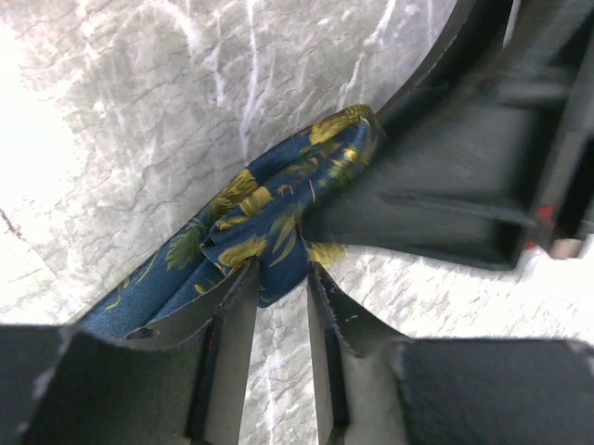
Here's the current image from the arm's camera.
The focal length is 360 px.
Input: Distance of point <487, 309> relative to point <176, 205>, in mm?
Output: 229 mm or so.
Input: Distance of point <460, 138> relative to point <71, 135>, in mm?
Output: 133 mm or so.
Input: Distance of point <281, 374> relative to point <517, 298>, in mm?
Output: 196 mm or so.
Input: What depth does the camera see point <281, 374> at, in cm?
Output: Looks like 19.2 cm.
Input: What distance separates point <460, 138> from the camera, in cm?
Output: 11.5 cm, roughly.
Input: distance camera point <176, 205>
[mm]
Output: About 149 mm.
